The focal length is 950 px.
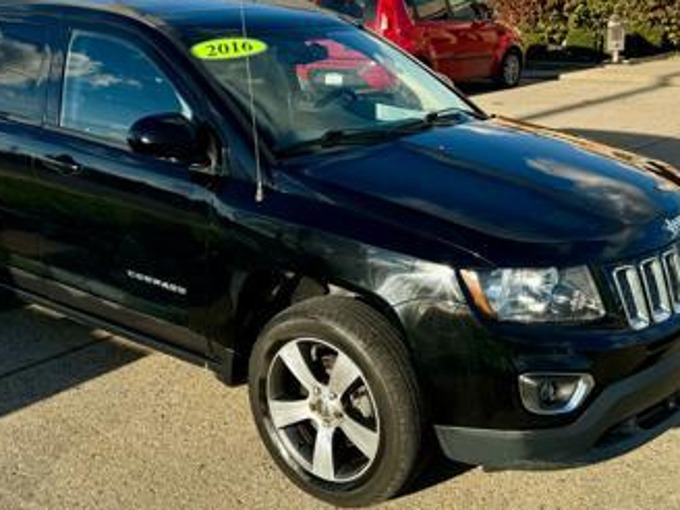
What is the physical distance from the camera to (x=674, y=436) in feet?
12.8

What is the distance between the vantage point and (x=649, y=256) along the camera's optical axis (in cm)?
325

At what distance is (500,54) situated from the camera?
1539 cm

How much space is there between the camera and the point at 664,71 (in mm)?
16657

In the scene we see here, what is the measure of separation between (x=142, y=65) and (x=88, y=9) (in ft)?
1.65

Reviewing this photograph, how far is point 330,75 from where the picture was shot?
4.19 m

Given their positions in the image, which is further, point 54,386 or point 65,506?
point 54,386

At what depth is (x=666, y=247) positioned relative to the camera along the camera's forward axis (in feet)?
11.0

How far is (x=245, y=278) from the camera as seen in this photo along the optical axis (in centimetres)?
349

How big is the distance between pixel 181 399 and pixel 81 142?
1195mm

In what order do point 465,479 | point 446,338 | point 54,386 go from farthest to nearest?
point 54,386 → point 465,479 → point 446,338

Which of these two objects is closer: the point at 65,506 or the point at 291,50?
the point at 65,506

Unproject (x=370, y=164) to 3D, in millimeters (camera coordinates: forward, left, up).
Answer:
(3531, -110, 337)

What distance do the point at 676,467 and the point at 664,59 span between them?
56.0 feet

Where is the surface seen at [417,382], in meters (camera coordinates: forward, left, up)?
(3.14, -0.25, -0.40)

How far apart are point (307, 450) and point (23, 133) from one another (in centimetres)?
199

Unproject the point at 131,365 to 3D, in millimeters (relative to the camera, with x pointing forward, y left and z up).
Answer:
(4512, 983, -518)

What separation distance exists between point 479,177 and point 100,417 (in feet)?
6.11

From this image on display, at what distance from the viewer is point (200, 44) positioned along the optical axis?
386 centimetres

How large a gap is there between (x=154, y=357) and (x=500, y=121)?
2.01 meters

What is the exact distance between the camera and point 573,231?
3173 millimetres

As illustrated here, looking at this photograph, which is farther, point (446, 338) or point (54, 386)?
point (54, 386)

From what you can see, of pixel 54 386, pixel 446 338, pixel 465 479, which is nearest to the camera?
pixel 446 338
